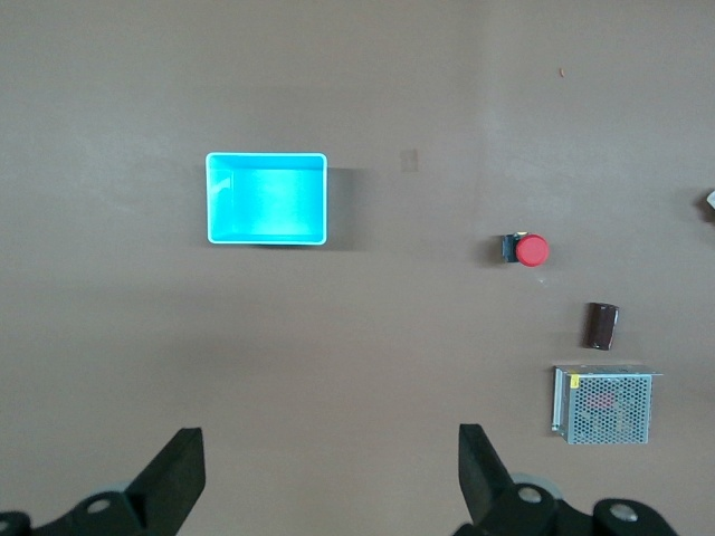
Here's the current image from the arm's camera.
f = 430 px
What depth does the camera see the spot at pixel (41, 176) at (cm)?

59 centimeters

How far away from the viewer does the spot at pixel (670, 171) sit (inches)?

23 inches

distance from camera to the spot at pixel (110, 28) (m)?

0.56 meters

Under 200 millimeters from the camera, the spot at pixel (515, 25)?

no

